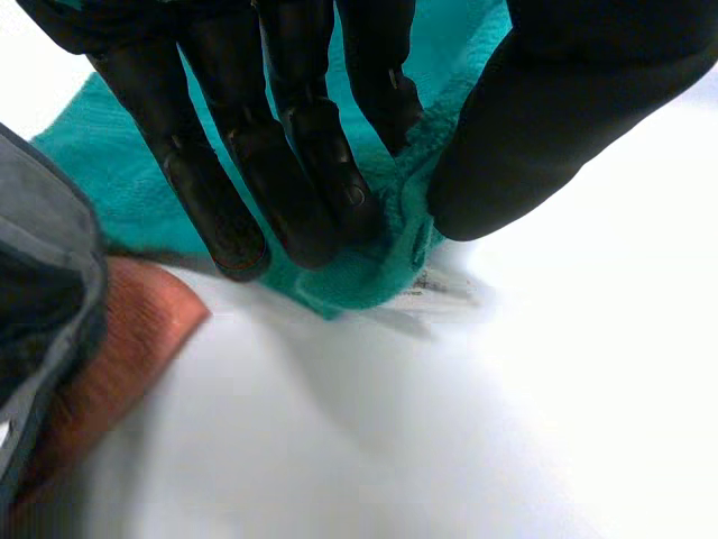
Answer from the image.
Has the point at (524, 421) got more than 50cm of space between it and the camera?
No
